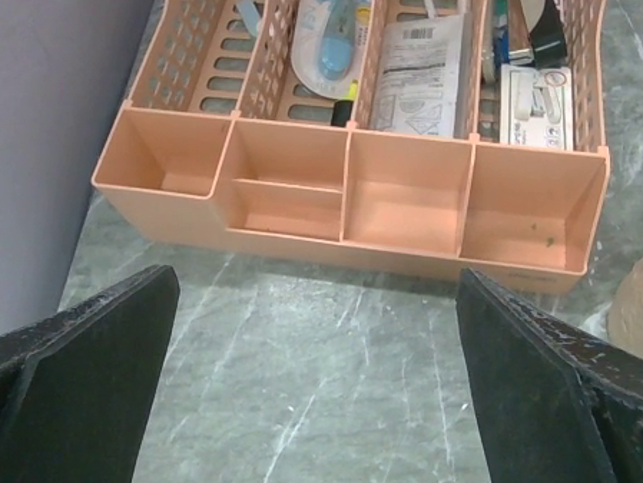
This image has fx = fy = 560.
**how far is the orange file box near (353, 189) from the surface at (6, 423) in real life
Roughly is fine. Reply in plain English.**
From the surface at (6, 423) to the orange file box near (353, 189) it is 33 centimeters.

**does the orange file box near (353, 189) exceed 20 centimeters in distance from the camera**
yep

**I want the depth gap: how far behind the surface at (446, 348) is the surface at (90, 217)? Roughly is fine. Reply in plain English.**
The front-to-back separation from the surface at (446, 348) back to the surface at (90, 217) is 7 centimeters.

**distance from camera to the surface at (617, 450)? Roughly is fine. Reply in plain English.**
From where the picture was taken, the surface at (617, 450) is about 6 centimeters away.

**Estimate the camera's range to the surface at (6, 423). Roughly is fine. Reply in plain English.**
As far as I can tell, the surface at (6, 423) is 8 centimeters from the camera.

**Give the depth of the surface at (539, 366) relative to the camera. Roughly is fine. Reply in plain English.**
The surface at (539, 366) is at a depth of 9 centimeters.

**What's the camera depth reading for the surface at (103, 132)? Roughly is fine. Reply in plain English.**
The picture puts the surface at (103, 132) at a depth of 51 centimeters.

